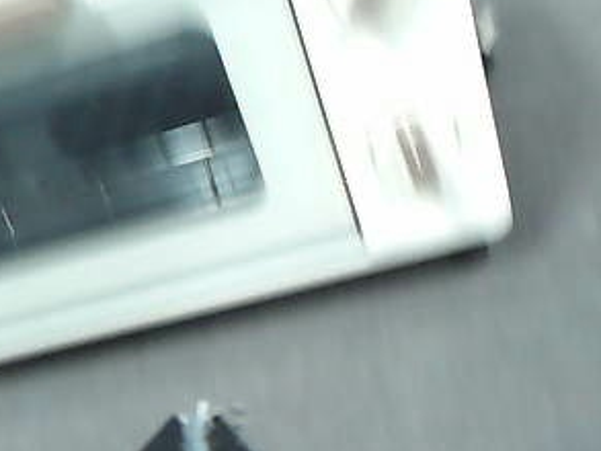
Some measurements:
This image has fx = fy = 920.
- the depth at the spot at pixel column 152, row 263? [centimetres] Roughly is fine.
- 43 cm
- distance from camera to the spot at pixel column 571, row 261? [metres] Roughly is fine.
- 0.43 m
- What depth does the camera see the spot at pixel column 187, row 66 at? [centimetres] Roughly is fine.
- 38 cm
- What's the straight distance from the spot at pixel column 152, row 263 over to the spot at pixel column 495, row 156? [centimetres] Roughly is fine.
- 16 cm
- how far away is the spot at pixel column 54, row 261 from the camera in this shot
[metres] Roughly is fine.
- 0.43 m
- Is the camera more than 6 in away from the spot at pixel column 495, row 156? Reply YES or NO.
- YES
